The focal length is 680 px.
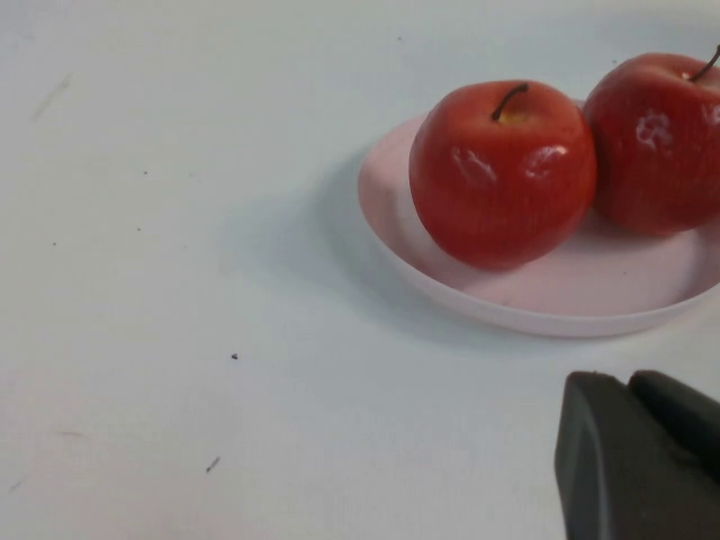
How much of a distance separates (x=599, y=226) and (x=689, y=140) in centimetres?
6.9

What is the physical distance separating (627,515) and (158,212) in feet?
1.066

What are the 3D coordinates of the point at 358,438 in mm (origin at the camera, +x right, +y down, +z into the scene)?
(1, 59, 252)

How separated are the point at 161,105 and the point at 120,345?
8.38 inches

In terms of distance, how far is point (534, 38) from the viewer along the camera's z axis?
0.496m

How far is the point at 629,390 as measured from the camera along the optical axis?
102 mm

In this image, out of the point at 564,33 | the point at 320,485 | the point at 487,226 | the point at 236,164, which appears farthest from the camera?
the point at 564,33

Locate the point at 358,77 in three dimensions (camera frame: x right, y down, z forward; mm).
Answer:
(2, -138, 465)

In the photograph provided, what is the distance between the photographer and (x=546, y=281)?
0.308 m

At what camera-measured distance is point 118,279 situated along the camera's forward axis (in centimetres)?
32.2

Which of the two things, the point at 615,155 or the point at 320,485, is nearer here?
the point at 320,485

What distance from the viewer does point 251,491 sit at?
0.238 metres

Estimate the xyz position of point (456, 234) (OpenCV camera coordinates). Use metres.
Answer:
(0.042, -0.019, 0.286)

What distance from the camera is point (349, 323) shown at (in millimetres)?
295

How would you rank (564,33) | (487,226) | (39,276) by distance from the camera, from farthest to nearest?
1. (564,33)
2. (39,276)
3. (487,226)

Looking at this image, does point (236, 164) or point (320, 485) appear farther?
point (236, 164)

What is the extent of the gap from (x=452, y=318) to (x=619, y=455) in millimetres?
211

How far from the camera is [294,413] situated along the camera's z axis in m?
0.261

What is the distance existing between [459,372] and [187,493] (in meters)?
0.112

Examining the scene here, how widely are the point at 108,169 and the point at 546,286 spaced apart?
252 millimetres

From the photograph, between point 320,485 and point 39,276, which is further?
point 39,276

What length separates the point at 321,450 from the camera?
0.816 ft

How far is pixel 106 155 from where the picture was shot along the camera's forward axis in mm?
404
